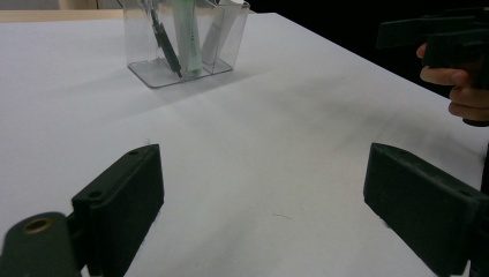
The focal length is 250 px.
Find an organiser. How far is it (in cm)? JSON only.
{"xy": [182, 32], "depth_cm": 24.9}
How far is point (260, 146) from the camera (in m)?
0.24
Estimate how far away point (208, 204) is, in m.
0.18
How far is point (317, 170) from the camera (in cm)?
23.7
